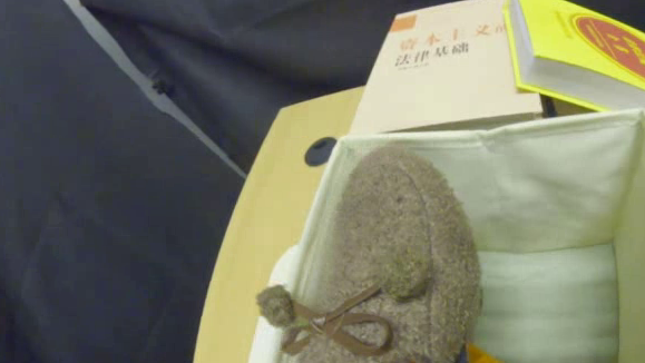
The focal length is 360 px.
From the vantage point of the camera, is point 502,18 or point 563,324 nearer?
point 563,324

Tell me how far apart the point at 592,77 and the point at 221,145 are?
33.22 inches

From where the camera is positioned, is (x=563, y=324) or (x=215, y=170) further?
(x=215, y=170)

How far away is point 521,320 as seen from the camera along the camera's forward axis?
0.228 metres

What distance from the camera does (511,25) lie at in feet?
0.948

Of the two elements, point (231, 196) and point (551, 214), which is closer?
point (551, 214)

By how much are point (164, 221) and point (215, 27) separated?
0.484 metres

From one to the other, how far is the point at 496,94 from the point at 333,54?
1.443 feet

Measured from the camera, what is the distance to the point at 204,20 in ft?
2.012

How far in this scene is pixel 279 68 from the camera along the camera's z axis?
0.680 m

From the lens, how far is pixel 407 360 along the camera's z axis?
0.111m

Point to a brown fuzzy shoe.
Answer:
(389,278)

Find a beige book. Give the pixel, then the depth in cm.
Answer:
[445, 67], 30.3 cm

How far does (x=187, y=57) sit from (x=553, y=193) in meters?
0.750

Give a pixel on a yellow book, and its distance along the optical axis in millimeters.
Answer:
[612,67], 202 millimeters

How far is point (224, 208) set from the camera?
91.8cm

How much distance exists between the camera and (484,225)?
9.99 inches

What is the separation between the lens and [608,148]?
0.518ft

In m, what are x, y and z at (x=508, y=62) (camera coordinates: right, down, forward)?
(0.152, -0.123, 0.266)

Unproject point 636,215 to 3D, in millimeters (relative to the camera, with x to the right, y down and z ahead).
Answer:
(193, 22, 160)
